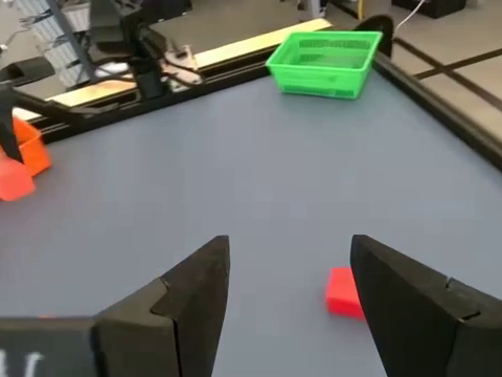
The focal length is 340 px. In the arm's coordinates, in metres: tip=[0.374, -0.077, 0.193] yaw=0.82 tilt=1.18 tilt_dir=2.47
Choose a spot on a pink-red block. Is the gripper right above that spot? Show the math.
Pink-red block: at (342, 291)
Spot straight below the gripper: below the image
Gap right in the image ≈ 0.026 m
Gap up in the image ≈ 0.075 m
Image right, in the arm's axes = (cos(yaw), sin(yaw)) = (cos(0.82), sin(0.82)) = (0.682, 0.731)
Image up, in the arm's axes = (-sin(yaw), cos(yaw)) = (-0.731, 0.682)
Move = gap right * image right + gap up * image up = 0.026 * (0.682, 0.731) + 0.075 * (-0.731, 0.682) = (-0.037, 0.070) m
Target = tip + move = (0.374, -0.077) + (-0.037, 0.070) = (0.337, -0.007) m
Length of the move = sqrt((-0.037)^2 + 0.070^2) = 0.079 m
Lined up (within 0.02 m)? 0.079 >= 0.02, so no
